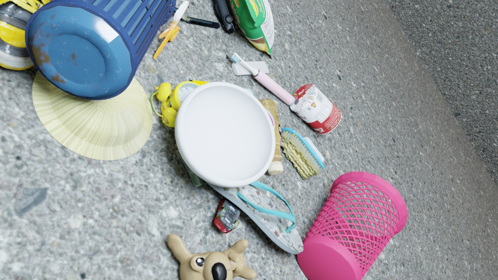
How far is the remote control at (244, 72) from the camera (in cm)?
87.8
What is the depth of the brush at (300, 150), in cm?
85.7
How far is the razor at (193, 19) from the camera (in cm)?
79.4
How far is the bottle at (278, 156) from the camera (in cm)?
78.2
